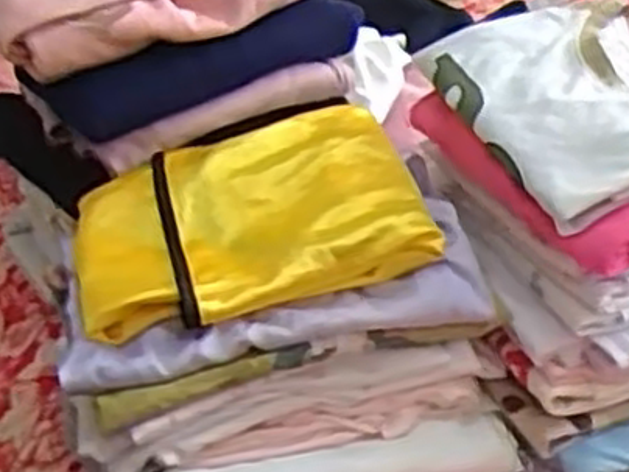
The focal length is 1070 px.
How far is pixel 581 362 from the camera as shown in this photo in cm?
69.0

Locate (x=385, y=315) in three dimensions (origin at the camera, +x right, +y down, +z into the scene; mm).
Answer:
(45, 50, 675)

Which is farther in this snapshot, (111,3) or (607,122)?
(111,3)

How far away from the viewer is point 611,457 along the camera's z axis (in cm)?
71.4

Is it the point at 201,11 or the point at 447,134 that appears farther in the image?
the point at 201,11

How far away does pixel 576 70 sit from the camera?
0.728 m

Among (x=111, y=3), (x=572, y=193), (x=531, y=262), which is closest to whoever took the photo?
(x=572, y=193)

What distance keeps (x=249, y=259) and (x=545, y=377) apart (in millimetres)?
207

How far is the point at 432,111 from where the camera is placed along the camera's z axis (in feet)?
2.497

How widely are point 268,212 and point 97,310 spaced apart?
0.425 feet

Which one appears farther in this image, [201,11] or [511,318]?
[201,11]

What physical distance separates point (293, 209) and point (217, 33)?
7.43 inches

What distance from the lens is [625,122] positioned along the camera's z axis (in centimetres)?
67.8

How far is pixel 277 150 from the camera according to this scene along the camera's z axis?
757 mm

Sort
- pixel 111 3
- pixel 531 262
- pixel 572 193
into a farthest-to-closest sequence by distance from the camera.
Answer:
pixel 111 3
pixel 531 262
pixel 572 193

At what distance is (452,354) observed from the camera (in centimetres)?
70.3

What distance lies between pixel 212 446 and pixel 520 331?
0.212 metres

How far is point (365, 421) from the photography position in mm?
704

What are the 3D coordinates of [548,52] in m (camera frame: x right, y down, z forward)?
(0.168, -0.132, 0.755)

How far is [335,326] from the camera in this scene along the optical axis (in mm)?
665

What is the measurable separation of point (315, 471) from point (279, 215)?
0.168 m

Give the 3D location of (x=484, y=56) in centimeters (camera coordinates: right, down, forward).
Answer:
(12.2, -12.9, 76.0)

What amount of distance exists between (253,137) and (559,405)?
0.925ft
